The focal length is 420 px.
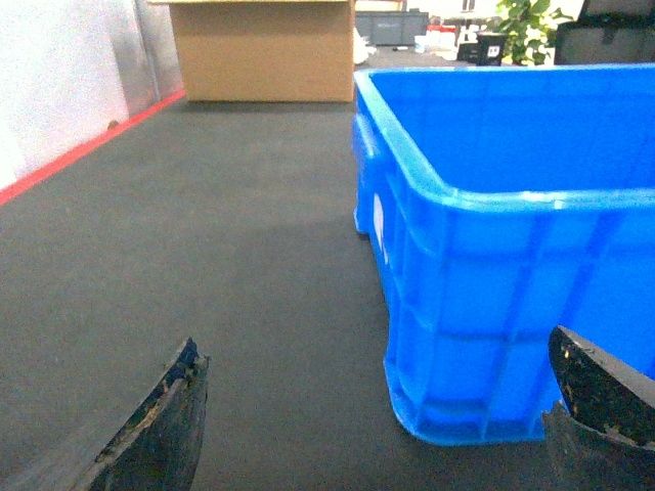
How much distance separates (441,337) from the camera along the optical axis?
20.7 centimetres

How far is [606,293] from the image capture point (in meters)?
0.19

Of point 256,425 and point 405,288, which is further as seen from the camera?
point 256,425

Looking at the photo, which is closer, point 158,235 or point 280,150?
point 158,235

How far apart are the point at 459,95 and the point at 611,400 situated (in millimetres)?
405

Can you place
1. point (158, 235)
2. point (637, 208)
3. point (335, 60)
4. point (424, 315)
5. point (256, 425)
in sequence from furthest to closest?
point (335, 60) → point (158, 235) → point (256, 425) → point (424, 315) → point (637, 208)

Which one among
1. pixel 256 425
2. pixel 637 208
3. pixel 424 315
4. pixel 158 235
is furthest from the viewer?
pixel 158 235

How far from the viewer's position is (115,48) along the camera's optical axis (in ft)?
3.01

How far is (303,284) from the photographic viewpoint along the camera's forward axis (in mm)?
407

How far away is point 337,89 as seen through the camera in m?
1.06

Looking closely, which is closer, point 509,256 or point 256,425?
point 509,256

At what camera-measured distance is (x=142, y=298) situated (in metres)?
0.39

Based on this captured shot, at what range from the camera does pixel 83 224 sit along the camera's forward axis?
0.53 meters

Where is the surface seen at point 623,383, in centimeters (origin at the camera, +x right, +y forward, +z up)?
(5.5, 7.9, -2.5)

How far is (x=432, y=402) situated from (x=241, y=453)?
0.407ft

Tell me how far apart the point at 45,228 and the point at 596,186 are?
2.223 feet

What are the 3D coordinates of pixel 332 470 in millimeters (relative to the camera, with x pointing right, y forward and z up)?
(-3, 251, -131)

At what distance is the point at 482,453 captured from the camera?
259 mm

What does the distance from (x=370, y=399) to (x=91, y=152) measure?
76.2cm

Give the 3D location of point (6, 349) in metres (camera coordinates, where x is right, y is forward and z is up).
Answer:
(-0.269, 0.336, -0.077)

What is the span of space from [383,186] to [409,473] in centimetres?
17.8

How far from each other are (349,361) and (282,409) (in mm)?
64

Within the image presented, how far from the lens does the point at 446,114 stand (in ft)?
1.44
